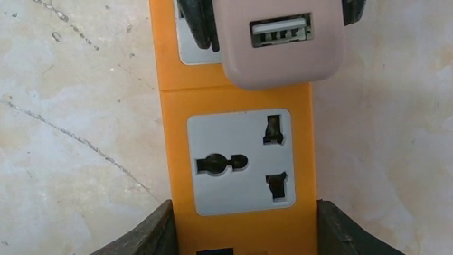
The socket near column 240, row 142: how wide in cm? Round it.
3
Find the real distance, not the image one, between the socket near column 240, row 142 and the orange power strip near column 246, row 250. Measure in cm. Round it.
4
